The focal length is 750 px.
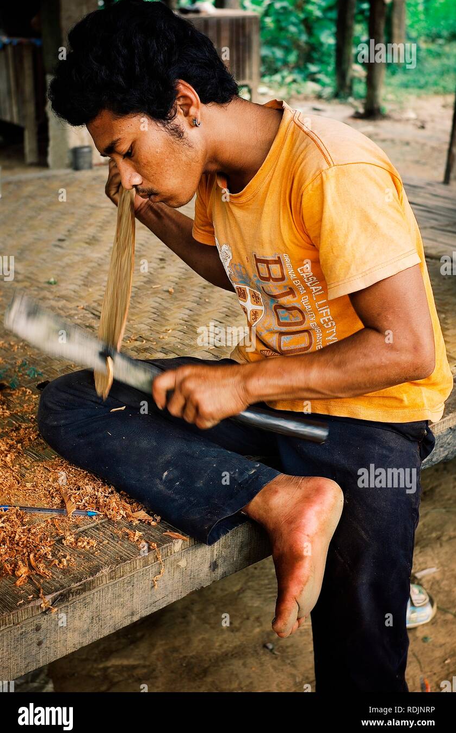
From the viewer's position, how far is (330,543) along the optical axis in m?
1.90

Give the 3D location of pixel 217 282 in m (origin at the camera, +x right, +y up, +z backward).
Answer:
(-0.03, 0.27, -2.43)

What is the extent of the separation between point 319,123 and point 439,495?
2207 millimetres

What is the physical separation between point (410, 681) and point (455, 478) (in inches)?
48.6

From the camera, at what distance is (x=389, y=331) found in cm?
160

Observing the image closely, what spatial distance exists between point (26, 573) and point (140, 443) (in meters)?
0.45

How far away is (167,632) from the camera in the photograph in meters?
2.89

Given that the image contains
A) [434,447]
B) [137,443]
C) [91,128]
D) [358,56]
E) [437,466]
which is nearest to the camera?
[91,128]

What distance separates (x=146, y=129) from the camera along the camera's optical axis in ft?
5.47

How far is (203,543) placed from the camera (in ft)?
6.29

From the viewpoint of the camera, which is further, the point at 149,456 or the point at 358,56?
the point at 358,56

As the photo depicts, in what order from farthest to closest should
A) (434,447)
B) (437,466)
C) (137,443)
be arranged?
(437,466) > (434,447) > (137,443)

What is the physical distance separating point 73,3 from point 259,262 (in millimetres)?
5080

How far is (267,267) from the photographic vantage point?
1854 mm

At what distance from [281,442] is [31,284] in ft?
7.17

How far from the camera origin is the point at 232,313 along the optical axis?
11.1 ft

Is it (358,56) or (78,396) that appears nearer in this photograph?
(78,396)

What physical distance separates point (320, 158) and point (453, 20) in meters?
14.7

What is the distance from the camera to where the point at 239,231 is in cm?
190

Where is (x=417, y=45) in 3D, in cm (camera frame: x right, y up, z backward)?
(347, 587, -1376)

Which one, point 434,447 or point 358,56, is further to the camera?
point 358,56

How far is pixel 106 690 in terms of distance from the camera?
2.60 metres

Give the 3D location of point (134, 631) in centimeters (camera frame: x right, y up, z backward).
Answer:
(-36, -102, -291)
